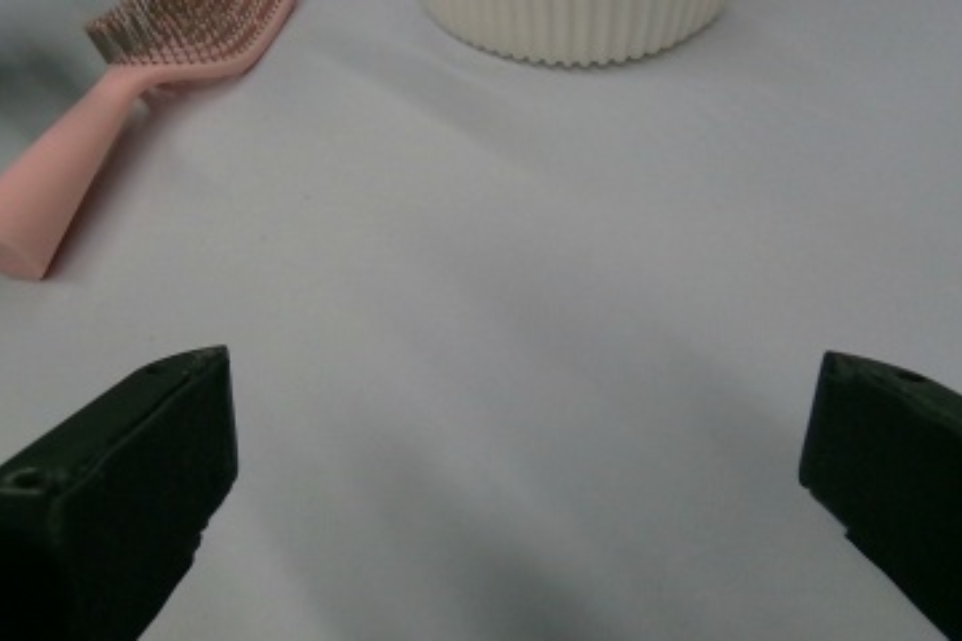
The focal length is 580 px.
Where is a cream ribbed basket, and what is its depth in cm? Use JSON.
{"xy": [575, 28], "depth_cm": 22.5}
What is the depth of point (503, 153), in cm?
21.6
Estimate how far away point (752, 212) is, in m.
0.185
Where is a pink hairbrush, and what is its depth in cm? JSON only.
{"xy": [94, 108], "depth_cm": 23.4}
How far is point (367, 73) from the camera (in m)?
0.259
